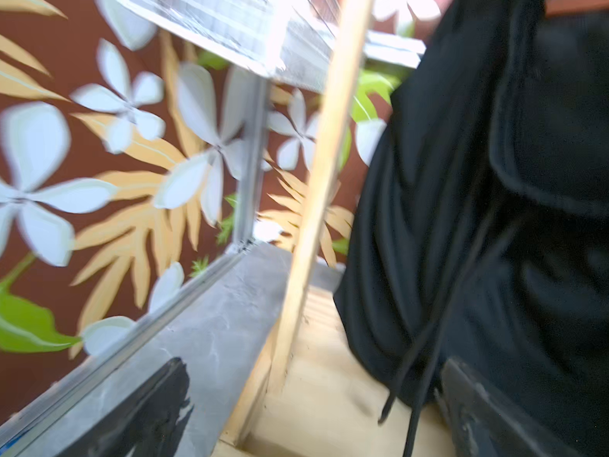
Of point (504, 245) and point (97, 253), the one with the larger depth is point (97, 253).
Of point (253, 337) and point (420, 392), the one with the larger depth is point (253, 337).
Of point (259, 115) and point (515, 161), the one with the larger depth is point (259, 115).
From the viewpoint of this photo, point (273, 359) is 28.2 cm away.
